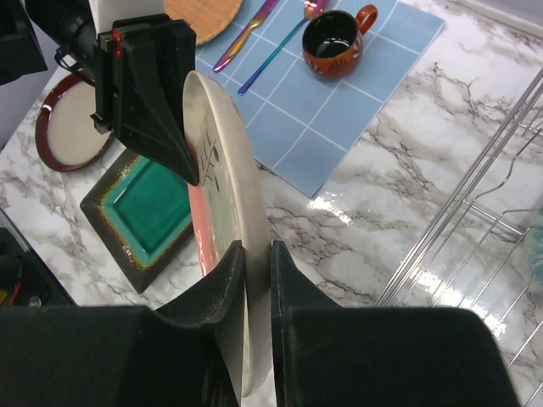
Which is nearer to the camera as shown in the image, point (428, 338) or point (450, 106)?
point (428, 338)

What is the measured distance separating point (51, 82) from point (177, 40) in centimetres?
59.6

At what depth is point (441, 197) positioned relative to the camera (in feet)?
1.36

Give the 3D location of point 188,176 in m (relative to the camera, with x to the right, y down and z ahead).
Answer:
(-0.075, -0.025, 0.294)

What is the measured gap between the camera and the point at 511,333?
366 millimetres

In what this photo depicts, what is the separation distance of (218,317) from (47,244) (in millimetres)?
680

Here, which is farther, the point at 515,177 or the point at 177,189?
the point at 177,189

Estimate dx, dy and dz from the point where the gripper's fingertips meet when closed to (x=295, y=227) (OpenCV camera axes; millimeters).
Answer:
(37, 12, 317)

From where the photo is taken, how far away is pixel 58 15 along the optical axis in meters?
0.27

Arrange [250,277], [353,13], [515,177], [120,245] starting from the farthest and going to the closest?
[120,245] → [353,13] → [515,177] → [250,277]

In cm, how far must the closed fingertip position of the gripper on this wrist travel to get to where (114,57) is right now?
19.7

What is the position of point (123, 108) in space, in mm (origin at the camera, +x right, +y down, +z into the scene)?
(-123, -79, 270)

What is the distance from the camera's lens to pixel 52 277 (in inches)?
23.45

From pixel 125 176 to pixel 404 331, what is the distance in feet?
1.95

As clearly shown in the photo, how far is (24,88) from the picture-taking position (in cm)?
69.8

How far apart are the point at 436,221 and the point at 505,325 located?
0.14m

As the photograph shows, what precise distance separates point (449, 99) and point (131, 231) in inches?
19.97

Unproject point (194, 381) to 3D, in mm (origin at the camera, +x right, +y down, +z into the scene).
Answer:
(-14, 31, 59)

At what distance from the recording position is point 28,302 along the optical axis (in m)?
0.59

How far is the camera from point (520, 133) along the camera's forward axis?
0.40 meters

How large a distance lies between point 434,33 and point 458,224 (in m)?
0.26

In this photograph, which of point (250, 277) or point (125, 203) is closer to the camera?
point (250, 277)

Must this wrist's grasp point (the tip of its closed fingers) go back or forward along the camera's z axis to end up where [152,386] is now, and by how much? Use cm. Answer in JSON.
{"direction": "back", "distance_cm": 10.6}

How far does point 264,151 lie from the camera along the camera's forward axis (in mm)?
496

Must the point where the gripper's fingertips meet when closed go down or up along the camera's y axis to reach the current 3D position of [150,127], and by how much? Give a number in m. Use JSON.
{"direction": "up", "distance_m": 0.085}

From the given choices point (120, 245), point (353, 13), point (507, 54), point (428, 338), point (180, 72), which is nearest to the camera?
point (428, 338)

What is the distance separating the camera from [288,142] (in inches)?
19.25
